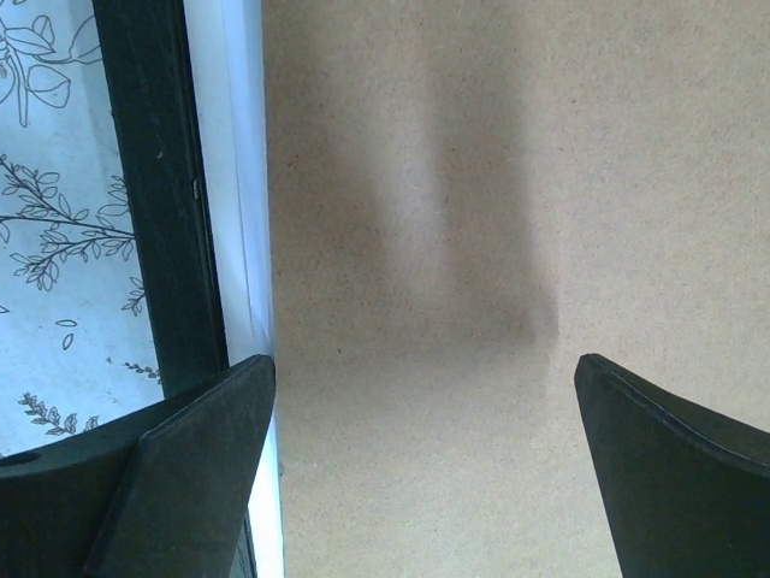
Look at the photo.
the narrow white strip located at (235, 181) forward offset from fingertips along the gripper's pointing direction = 2.5 centimeters.
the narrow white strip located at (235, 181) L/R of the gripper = Left.
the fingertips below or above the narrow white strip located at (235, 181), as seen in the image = Below.
